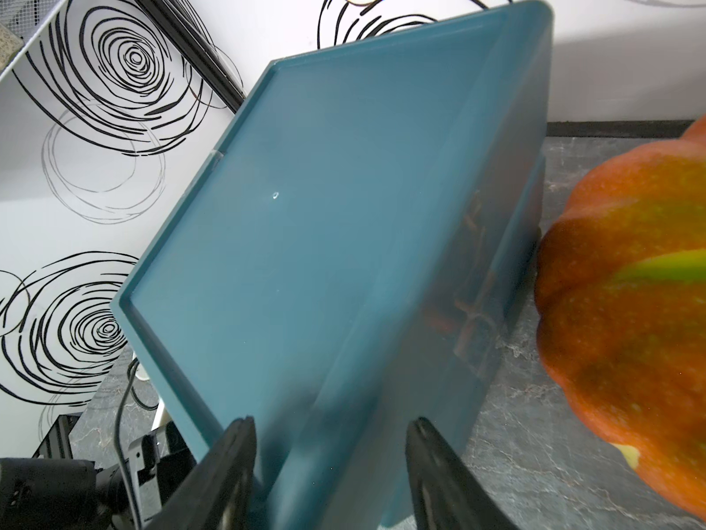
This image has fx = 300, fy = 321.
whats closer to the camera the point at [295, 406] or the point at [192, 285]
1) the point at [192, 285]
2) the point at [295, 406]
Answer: 2
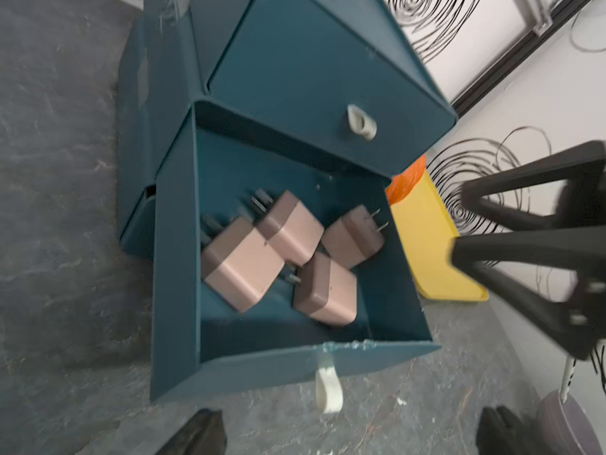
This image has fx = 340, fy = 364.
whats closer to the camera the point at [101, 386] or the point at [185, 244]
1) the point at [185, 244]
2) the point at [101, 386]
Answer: 1
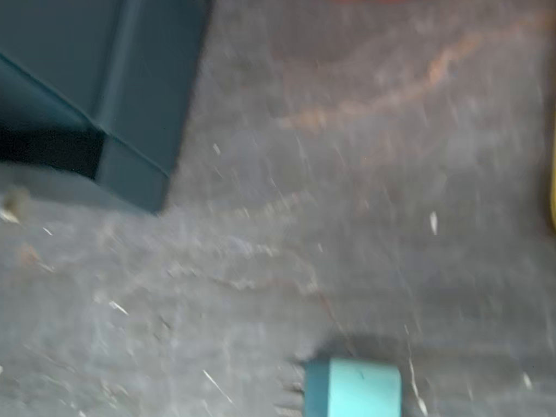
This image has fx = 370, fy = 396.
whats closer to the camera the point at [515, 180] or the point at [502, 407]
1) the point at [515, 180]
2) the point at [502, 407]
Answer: 2
